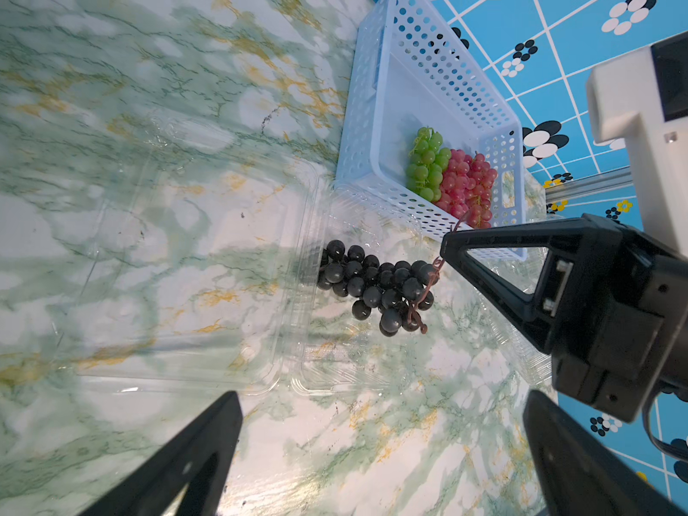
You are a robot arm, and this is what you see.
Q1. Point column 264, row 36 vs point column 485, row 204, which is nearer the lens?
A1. point column 264, row 36

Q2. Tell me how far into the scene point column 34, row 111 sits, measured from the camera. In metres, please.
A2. 0.200

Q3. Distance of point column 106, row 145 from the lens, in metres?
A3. 0.217

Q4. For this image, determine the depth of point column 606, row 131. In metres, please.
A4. 0.119

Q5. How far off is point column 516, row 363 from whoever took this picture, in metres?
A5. 0.556

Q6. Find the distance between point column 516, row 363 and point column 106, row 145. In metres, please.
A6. 0.672

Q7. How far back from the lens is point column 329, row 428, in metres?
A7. 0.298

